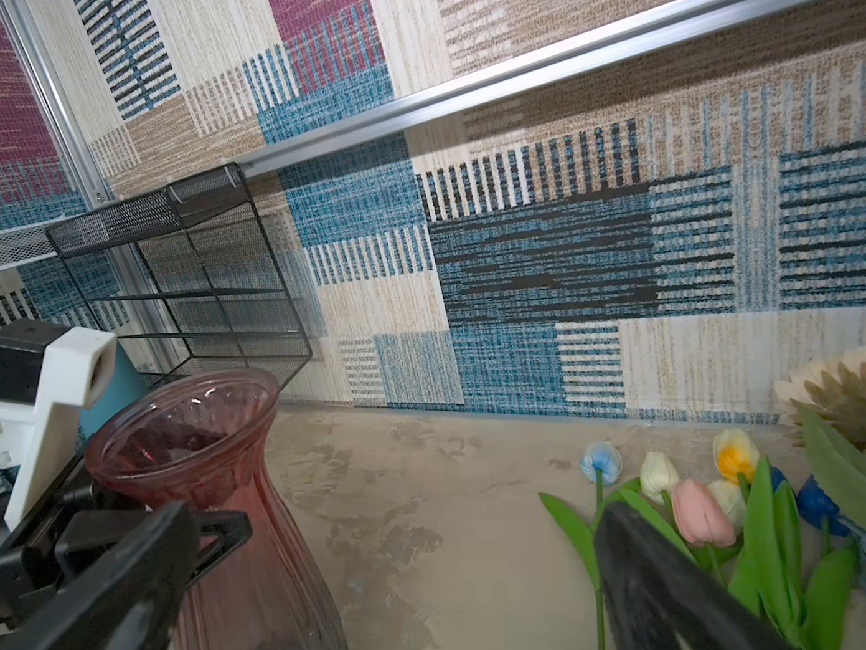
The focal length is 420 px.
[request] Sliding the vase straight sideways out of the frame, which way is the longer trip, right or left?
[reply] Right.
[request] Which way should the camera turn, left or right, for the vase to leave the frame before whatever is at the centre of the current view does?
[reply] Right.
